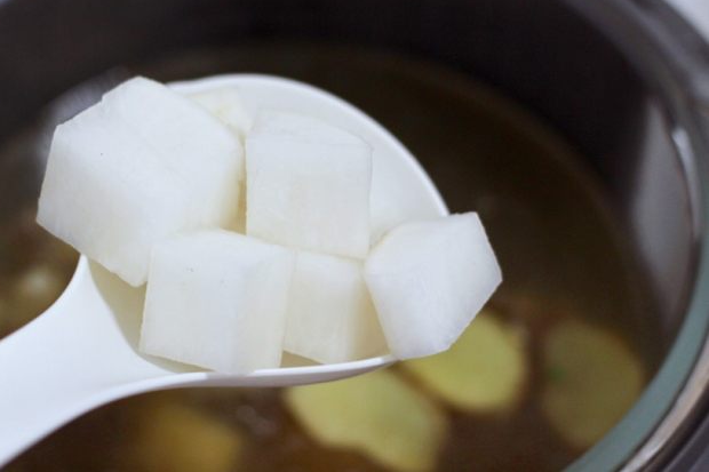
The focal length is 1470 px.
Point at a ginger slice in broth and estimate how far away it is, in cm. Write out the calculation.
Location: (587, 381)
Opposite edges: (584, 448), (589, 325)
Apparent span = sqrt((589 - 584)^2 + (448 - 325)^2) = 123 px
Actual span: about 2.7 cm
Distance from the camera = focal length * actual span / apparent span = 1470 * 2.7 / 123 = 32.3 cm
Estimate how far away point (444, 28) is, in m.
0.358
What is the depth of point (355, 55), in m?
0.374
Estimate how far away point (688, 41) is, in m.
0.310
